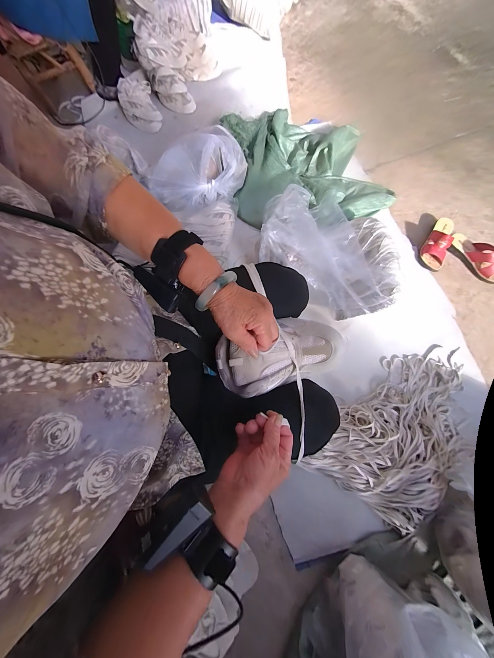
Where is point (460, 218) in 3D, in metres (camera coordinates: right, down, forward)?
(0.870, -0.449, 0.925)

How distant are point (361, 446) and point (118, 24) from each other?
208.3 cm

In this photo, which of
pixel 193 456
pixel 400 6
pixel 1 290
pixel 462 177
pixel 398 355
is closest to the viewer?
pixel 1 290

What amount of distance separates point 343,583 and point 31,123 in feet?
3.31

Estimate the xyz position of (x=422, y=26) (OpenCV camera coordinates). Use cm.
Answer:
(101.6, -175.1, 131.3)

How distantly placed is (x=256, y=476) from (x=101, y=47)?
1.78 metres

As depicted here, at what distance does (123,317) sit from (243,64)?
1771 mm

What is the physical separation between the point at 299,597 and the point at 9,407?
3.108ft

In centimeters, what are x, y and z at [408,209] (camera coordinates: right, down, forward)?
(67.9, -50.2, 95.5)

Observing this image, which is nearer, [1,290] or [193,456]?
[1,290]

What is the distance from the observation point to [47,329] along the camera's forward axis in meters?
0.14

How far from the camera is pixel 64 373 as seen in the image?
0.482ft

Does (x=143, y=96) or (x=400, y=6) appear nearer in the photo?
(x=143, y=96)

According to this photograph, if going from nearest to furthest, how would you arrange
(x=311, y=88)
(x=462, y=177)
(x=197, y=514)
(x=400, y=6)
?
(x=197, y=514) → (x=462, y=177) → (x=311, y=88) → (x=400, y=6)

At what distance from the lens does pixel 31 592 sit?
129 millimetres

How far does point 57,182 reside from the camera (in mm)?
204

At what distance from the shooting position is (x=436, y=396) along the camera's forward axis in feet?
2.47

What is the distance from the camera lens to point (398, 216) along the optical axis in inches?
37.51

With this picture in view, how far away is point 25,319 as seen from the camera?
12.8 cm

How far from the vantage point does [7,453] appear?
0.13 m

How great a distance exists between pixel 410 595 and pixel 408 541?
4.58 inches

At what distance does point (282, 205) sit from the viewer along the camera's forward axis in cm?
67.7

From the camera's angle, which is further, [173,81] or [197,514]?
[173,81]
